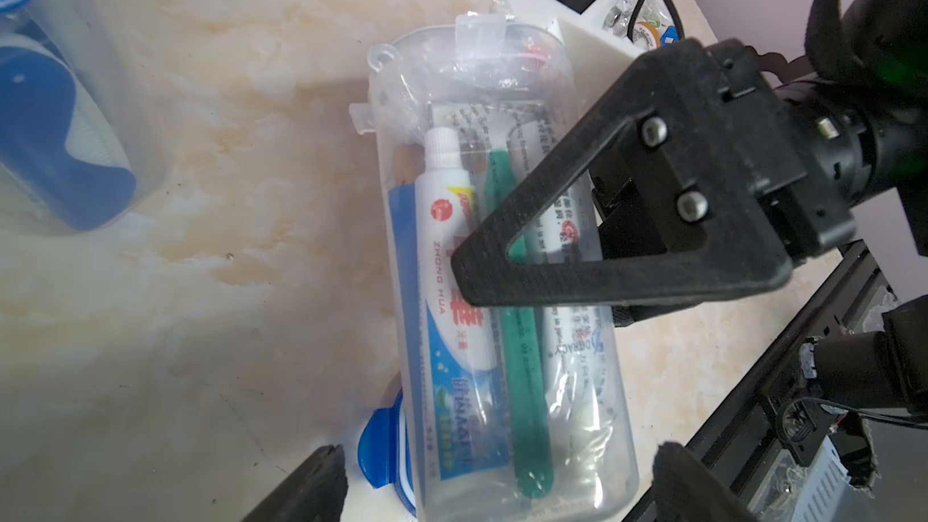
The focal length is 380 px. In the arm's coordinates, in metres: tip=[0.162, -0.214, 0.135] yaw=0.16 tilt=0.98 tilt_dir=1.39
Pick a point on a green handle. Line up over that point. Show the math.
Green handle: at (527, 397)
Spot straight below the gripper: (489, 466)
Offset right in the picture: about 0.007 m
Offset up in the picture: about 0.015 m
Picture right, in the arm's axes = (cos(yaw), sin(yaw)) = (cos(0.16), sin(0.16)) = (0.987, 0.159)
Picture up, in the arm's axes = (-sin(yaw), cos(yaw)) = (-0.159, 0.987)
Move = offset right * picture right + offset up * picture up = 0.007 * (0.987, 0.159) + 0.015 * (-0.159, 0.987) = (0.005, 0.016) m
New position = tip + move = (0.162, -0.214) + (0.005, 0.016) = (0.167, -0.198) m
Length of the move = sqrt(0.005^2 + 0.016^2) = 0.017 m
Lined up already (within 0.02 m)? 0.017 < 0.02, so yes
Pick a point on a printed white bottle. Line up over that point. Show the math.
Printed white bottle: at (571, 338)
Spot straight below the gripper: (489, 466)
Offset right in the picture: about 0.018 m
Offset up in the picture: about 0.029 m
Picture right, in the arm's axes = (cos(yaw), sin(yaw)) = (cos(0.16), sin(0.16)) = (0.987, 0.159)
Picture up, in the arm's axes = (-sin(yaw), cos(yaw)) = (-0.159, 0.987)
Move = offset right * picture right + offset up * picture up = 0.018 * (0.987, 0.159) + 0.029 * (-0.159, 0.987) = (0.013, 0.031) m
New position = tip + move = (0.162, -0.214) + (0.013, 0.031) = (0.175, -0.183) m
Length of the move = sqrt(0.013^2 + 0.031^2) = 0.034 m
Lined up already (within 0.02 m)? 0.034 >= 0.02, so no
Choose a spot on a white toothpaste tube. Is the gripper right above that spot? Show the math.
White toothpaste tube: at (450, 292)
Spot straight below the gripper: (489, 466)
Offset right in the picture: about -0.015 m
Offset up in the picture: about 0.040 m
Picture right, in the arm's axes = (cos(yaw), sin(yaw)) = (cos(0.16), sin(0.16)) = (0.987, 0.159)
Picture up, in the arm's axes = (-sin(yaw), cos(yaw)) = (-0.159, 0.987)
Move = offset right * picture right + offset up * picture up = -0.015 * (0.987, 0.159) + 0.040 * (-0.159, 0.987) = (-0.021, 0.037) m
New position = tip + move = (0.162, -0.214) + (-0.021, 0.037) = (0.141, -0.177) m
Length of the move = sqrt((-0.021)^2 + 0.037^2) = 0.043 m
Lined up (within 0.02 m)? 0.043 >= 0.02, so no
